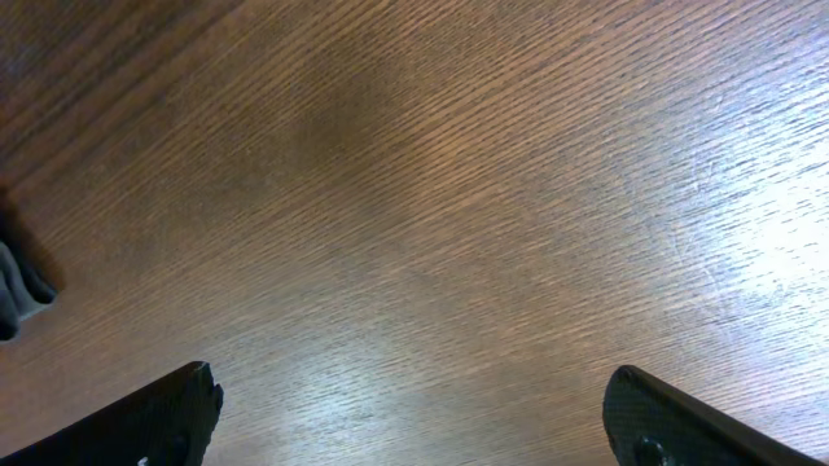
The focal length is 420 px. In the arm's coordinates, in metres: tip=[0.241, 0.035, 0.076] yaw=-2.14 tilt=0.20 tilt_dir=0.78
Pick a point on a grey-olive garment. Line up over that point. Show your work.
Grey-olive garment: at (27, 293)
Spot straight below the gripper: (453, 235)
Gap right in the image ≈ -0.242 m
Gap up in the image ≈ -0.056 m
Image right, in the arm's axes = (cos(yaw), sin(yaw)) = (cos(-2.14), sin(-2.14)) = (-0.539, -0.842)
Image up, in the arm's axes = (-sin(yaw), cos(yaw)) = (0.842, -0.539)
Move = gap right × image right + gap up × image up = -0.242 × (-0.539, -0.842) + (-0.056) × (0.842, -0.539) = (0.083, 0.234) m
New position = tip + move = (0.241, 0.035) + (0.083, 0.234) = (0.324, 0.269) m
Distance to move = √(0.083² + 0.234²) = 0.248 m
Already lined up (within 0.02 m)? 0.248 ≥ 0.02, so no
